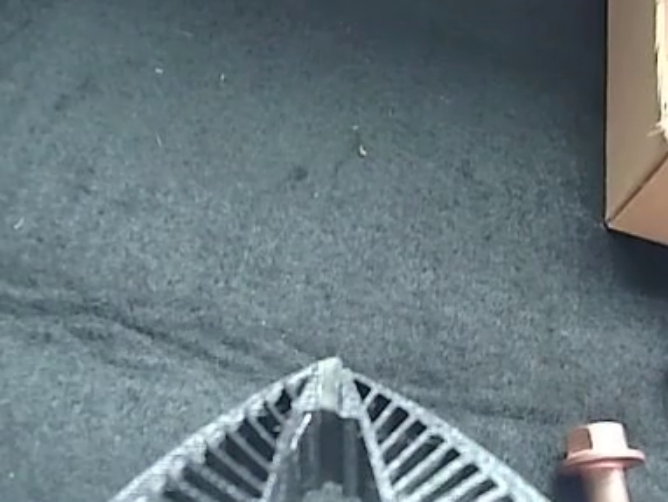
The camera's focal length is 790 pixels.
> Ranking the spot at pixel x=313, y=271 and the spot at pixel x=544, y=165 by distance from the camera, which comes out farther?
The spot at pixel x=544, y=165, I'd say.
> Let me know the depth of the spot at pixel x=502, y=51.
The depth is 26.4 cm.
> Checking: how far is the spot at pixel x=560, y=319 from my camera right now?
I'd estimate 21.1 cm.
> For this image, determine the depth of the spot at pixel x=222, y=263.
It's roughly 19.7 cm from the lens.
> From this vantage point, how far off is the spot at pixel x=56, y=210?
19.5 cm from the camera.
> Where along the depth axis is the spot at pixel x=203, y=205, counting from the camera?
It's 20.5 cm away.
> What is the direct line distance between the spot at pixel x=56, y=210 and the spot at pixel x=560, y=319?
The distance is about 13.0 cm.
